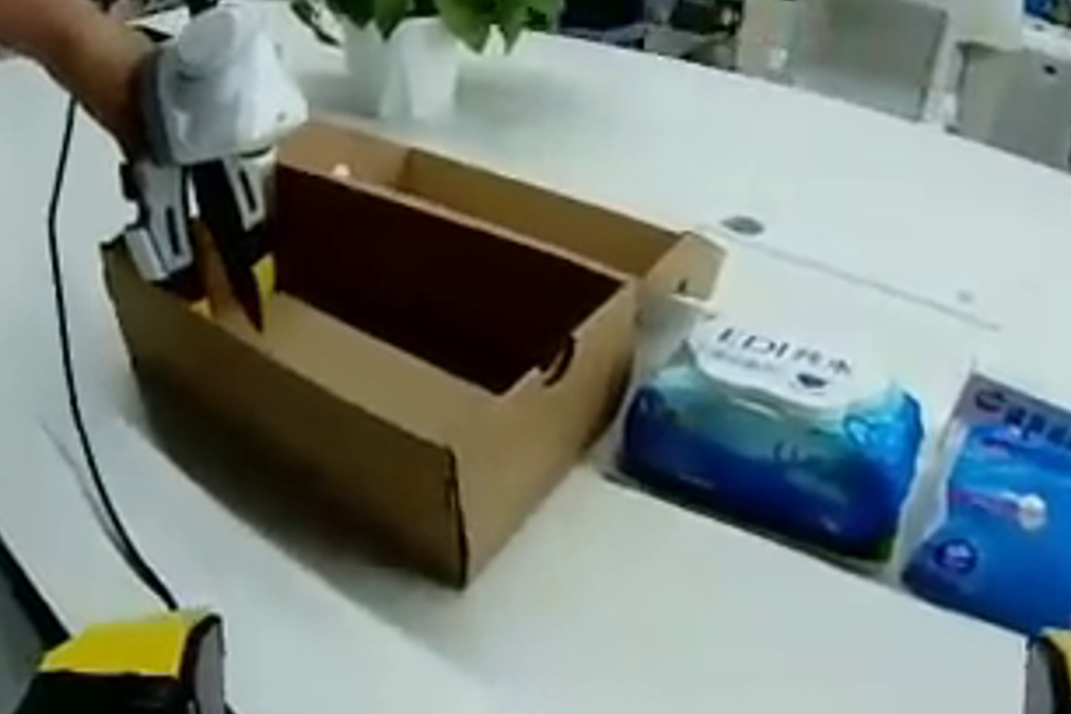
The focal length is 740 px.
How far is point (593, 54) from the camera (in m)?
1.241
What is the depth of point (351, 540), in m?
0.323
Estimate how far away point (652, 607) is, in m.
0.313
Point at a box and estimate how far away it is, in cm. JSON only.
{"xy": [435, 369], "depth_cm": 44.4}
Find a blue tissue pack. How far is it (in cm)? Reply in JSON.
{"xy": [754, 425], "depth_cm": 35.0}
